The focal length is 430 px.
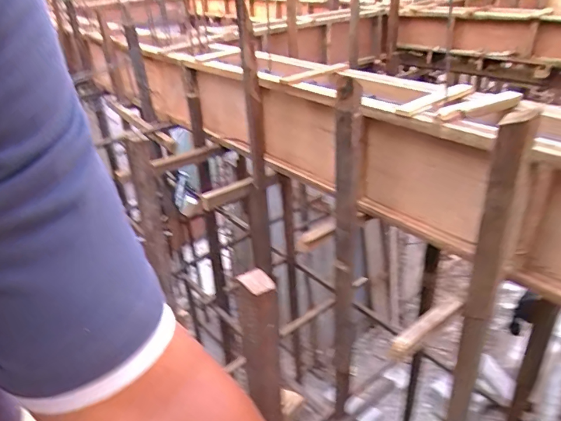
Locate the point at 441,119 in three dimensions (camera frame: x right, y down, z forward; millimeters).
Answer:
(461, -260, 1219)

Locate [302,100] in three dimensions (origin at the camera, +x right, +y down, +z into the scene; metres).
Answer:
(0.090, -0.454, 1.748)

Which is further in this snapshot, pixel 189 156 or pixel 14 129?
pixel 189 156

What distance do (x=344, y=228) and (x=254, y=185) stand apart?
53.6cm

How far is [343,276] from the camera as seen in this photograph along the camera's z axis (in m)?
1.583

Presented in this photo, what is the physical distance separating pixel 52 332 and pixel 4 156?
0.081m

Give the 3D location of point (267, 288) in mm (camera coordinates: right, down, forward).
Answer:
(-20, 126, 681)

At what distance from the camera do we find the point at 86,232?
0.667ft

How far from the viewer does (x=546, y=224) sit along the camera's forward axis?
108.6cm

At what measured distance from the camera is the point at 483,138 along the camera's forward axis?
3.705ft

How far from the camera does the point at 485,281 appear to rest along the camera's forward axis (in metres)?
1.052

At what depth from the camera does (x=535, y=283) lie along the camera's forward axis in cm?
114.0

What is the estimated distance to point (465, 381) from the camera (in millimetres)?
1273

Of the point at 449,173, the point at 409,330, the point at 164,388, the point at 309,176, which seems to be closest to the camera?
the point at 164,388

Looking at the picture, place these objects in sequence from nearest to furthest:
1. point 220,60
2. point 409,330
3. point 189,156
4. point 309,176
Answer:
point 409,330 < point 309,176 < point 220,60 < point 189,156

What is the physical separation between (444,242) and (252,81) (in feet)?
2.975

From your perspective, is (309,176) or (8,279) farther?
(309,176)

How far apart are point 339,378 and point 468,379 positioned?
0.695m

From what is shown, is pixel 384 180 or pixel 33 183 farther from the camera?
pixel 384 180

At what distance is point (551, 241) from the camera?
3.593 feet

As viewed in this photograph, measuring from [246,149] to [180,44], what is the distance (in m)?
1.115

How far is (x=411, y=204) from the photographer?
1507 mm

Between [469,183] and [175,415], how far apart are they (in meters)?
1.207
